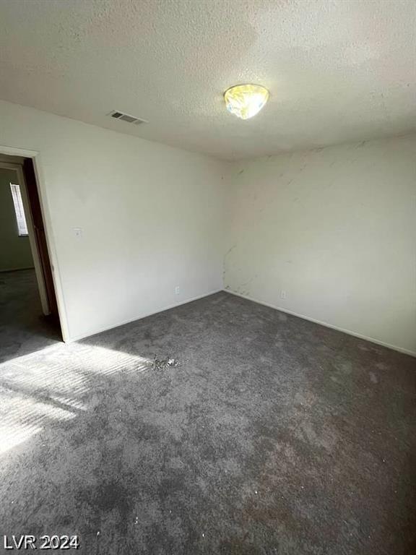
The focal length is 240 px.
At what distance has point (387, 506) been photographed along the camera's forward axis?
1301mm

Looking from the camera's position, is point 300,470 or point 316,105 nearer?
point 300,470

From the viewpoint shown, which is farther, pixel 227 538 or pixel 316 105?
pixel 316 105

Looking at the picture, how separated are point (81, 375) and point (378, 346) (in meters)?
3.27

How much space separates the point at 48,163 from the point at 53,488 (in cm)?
260

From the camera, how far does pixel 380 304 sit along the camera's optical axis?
2.82m

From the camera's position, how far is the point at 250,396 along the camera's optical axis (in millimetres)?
2055

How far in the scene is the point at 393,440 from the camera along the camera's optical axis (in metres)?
1.68

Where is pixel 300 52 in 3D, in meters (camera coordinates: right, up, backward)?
(0.50, 1.22, -1.29)

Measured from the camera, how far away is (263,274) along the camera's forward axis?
3.96 meters

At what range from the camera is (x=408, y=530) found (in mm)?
1202

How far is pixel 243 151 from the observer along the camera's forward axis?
336 centimetres

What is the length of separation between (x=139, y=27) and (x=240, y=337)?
279 cm

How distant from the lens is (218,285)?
462 centimetres

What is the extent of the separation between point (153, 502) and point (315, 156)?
3698 mm

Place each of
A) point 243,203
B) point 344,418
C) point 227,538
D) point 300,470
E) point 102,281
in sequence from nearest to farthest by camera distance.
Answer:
point 227,538 < point 300,470 < point 344,418 < point 102,281 < point 243,203

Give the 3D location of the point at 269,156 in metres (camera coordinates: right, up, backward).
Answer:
(0.90, 1.79, -3.54)

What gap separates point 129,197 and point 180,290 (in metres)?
1.64

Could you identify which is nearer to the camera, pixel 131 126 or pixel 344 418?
pixel 344 418

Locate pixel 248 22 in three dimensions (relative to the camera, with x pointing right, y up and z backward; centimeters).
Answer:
(19, 117, -110)

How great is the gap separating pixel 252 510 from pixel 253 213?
3544mm

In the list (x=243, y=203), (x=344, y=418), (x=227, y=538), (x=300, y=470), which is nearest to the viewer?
(x=227, y=538)

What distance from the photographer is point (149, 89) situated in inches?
67.4
